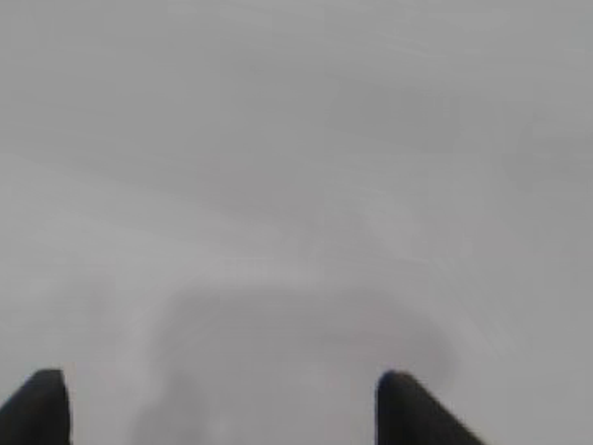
* **sensor-to-point 210,121 distance:** 28.4 cm
* **real distance point 178,26 to point 80,28:** 3.6 cm
* **point 197,378 observed depth:** 26.2 cm
* **depth of point 548,258:** 26.9 cm
